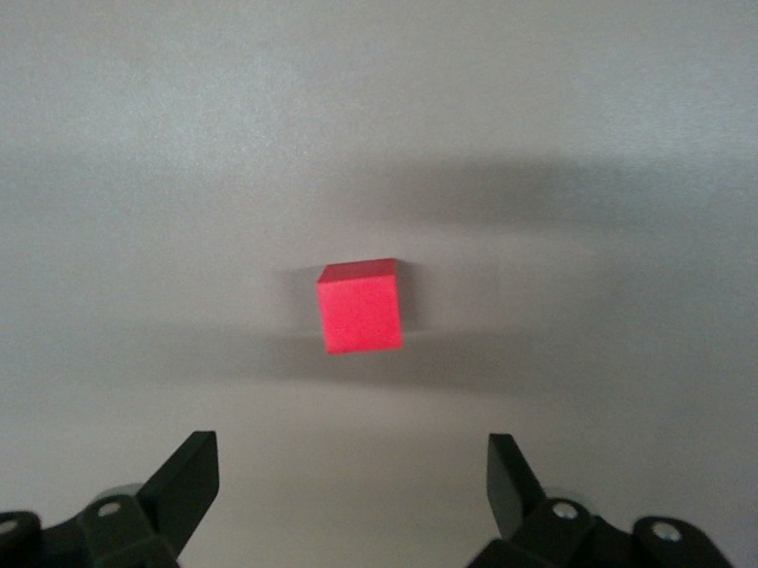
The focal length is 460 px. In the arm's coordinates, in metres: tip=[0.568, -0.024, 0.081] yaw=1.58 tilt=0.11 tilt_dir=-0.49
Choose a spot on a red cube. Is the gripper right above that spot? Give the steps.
Red cube: at (357, 292)
Spot straight below the gripper: (370, 381)
Gap right in the picture ≈ -0.001 m
Gap up in the picture ≈ 0.055 m
Picture right, in the arm's axes = (cos(yaw), sin(yaw)) = (cos(1.58), sin(1.58)) = (-0.009, 1.000)
Picture up, in the arm's axes = (-sin(yaw), cos(yaw)) = (-1.000, -0.009)
Move = gap right × picture right + gap up × picture up = -0.001 × (-0.009, 1.000) + 0.055 × (-1.000, -0.009) = (-0.055, -0.001) m
Goal = tip + move = (0.568, -0.024) + (-0.055, -0.001) = (0.513, -0.025) m
Length of the move = √((-0.055)² + (-0.001)²) = 0.055 m
Lined up (within 0.02 m)? 0.055 ≥ 0.02, so no
